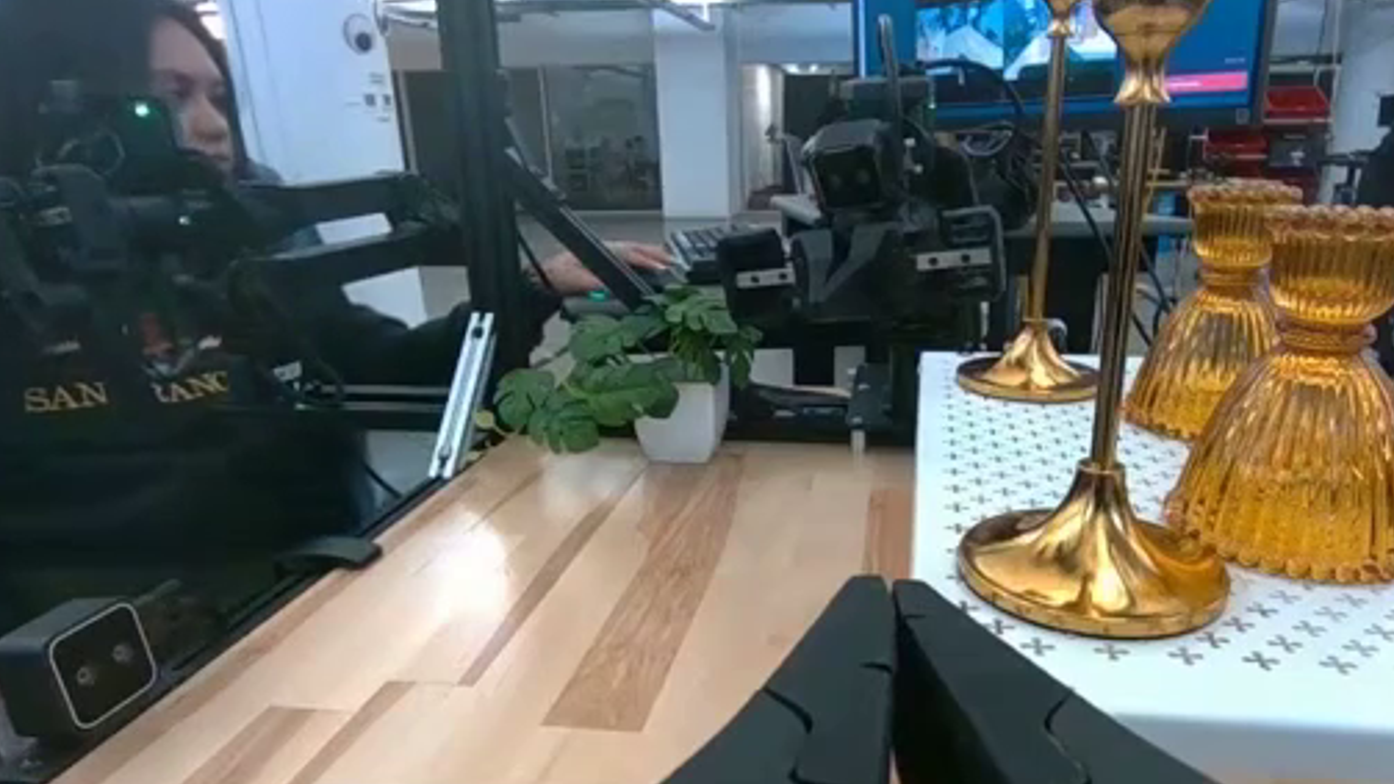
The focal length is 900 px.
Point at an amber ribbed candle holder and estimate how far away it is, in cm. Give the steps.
Position in the image: (1298, 497)
Edges: (1297, 577), (1301, 208)
Span in pixels = √((1301 - 1297)² + (577 - 208)²) = 369 px
Real span ≈ 9.9 cm
Distance from the camera = focal length · real span / span in pixels = 900 · 9.9 / 369 = 24.1 cm
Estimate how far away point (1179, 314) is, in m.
0.354
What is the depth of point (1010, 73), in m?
0.790
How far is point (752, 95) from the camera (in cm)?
410.4
